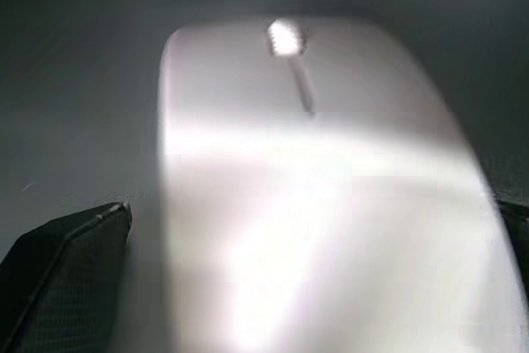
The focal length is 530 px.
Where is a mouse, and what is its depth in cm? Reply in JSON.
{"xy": [351, 316], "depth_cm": 7.6}
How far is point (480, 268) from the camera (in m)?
0.080
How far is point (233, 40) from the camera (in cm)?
10.9
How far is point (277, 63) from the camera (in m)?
0.103
